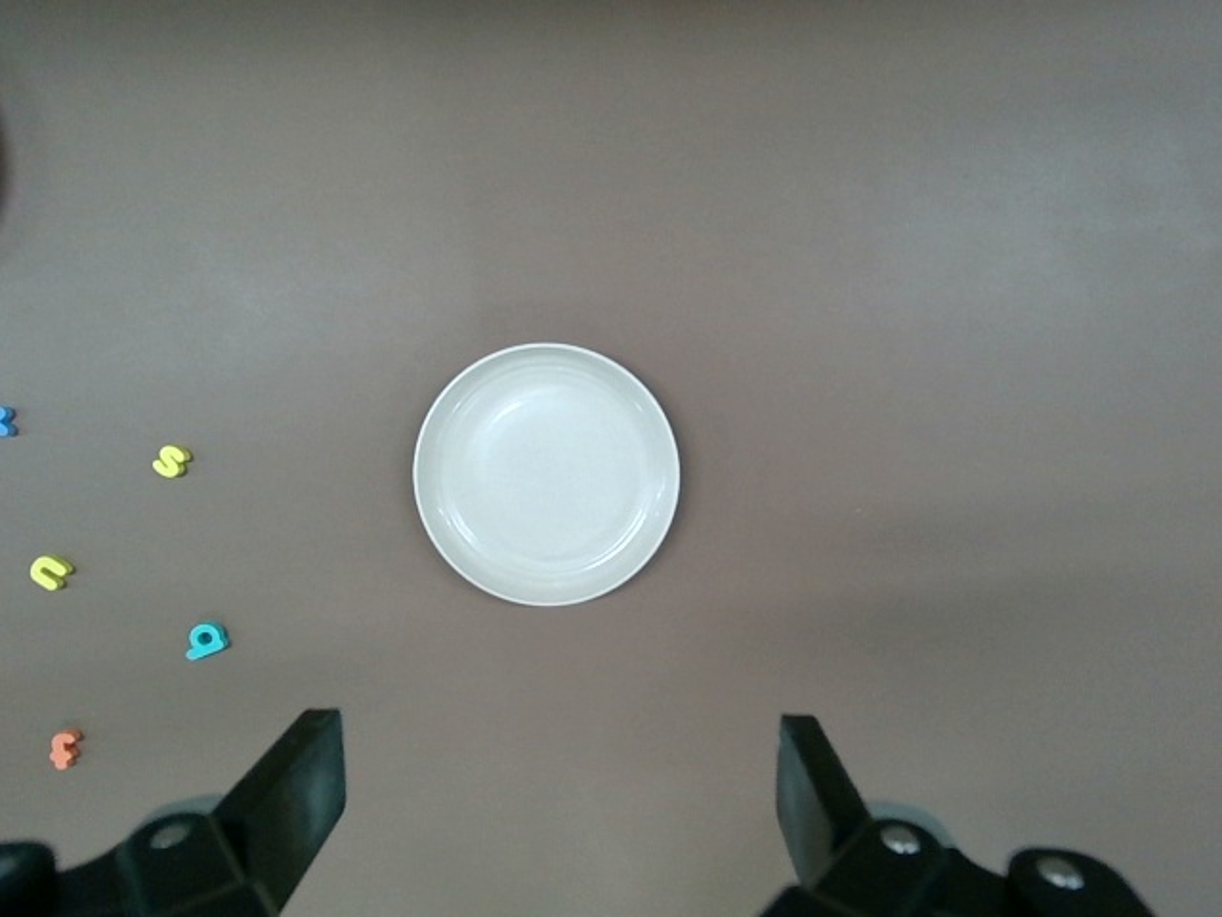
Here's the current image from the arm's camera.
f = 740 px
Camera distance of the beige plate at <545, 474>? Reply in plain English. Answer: The beige plate at <545, 474> is at a depth of 57.1 centimeters.
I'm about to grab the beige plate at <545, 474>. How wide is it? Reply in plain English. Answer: The beige plate at <545, 474> has a width of 20.0 centimeters.
